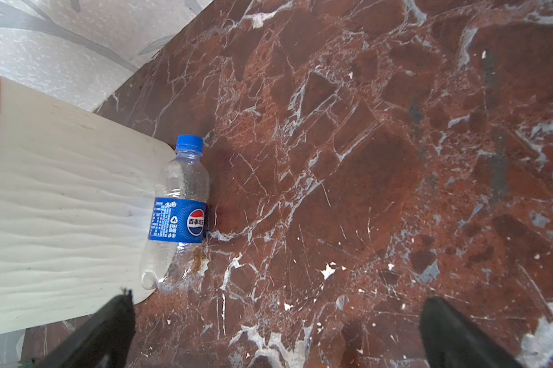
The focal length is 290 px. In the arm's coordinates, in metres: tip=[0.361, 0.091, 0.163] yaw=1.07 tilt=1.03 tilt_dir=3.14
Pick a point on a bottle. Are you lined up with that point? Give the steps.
Bottle: pixel (172, 255)
Spot straight below the gripper: (404, 286)
Offset right in the image ≈ -0.265 m
Offset up in the image ≈ 0.028 m
Image right, in the arm's axes = (cos(yaw), sin(yaw)) = (cos(1.07), sin(1.07)) = (0.480, 0.877)
Image up, in the arm's axes = (-sin(yaw), cos(yaw)) = (-0.877, 0.480)
Move = offset right × image right + offset up × image up = -0.265 × (0.480, 0.877) + 0.028 × (-0.877, 0.480) = (-0.152, -0.219) m
Goal = tip + move = (0.361, 0.091) + (-0.152, -0.219) = (0.209, -0.128) m
Distance to move = √((-0.152)² + (-0.219)²) = 0.267 m
Lined up (within 0.02 m)? 0.267 ≥ 0.02, so no
